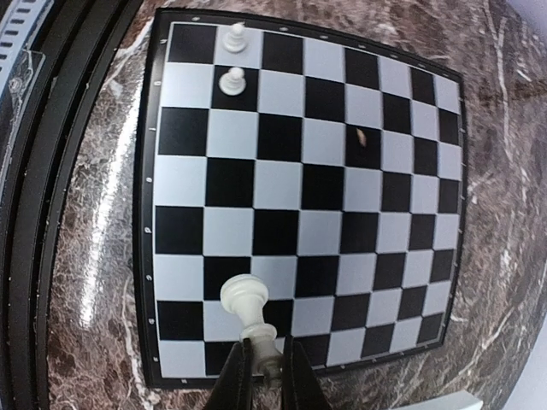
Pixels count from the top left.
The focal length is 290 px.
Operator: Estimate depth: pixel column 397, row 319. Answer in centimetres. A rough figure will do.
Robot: 22cm
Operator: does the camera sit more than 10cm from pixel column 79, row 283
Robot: yes
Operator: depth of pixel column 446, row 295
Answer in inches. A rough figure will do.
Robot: 9in
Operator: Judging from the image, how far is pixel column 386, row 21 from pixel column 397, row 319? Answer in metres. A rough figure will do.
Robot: 0.27m
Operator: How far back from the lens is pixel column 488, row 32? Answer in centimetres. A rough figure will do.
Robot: 26cm
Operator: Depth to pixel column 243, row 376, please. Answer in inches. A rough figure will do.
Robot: 3in
